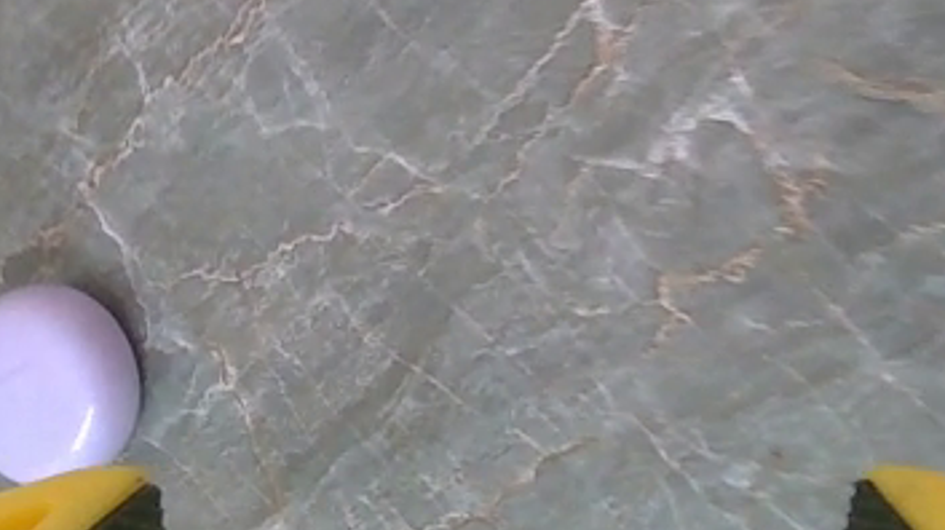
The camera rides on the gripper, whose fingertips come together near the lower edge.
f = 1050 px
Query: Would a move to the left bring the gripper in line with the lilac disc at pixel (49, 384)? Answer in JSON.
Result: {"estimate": true}
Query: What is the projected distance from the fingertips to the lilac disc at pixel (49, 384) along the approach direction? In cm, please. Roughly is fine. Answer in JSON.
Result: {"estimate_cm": 12}
